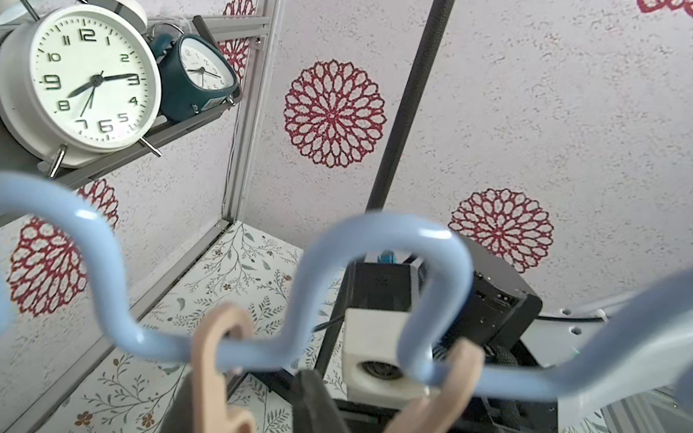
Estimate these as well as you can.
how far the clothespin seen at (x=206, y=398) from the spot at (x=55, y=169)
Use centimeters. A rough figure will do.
Approximately 26 cm

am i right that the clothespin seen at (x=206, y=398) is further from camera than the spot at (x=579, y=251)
No

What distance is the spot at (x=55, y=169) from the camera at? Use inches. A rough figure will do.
Approximately 10 in

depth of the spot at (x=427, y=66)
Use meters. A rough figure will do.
Approximately 0.36 m

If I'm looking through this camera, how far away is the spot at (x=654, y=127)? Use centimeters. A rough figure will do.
Approximately 73 cm

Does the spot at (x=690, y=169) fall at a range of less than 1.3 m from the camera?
Yes

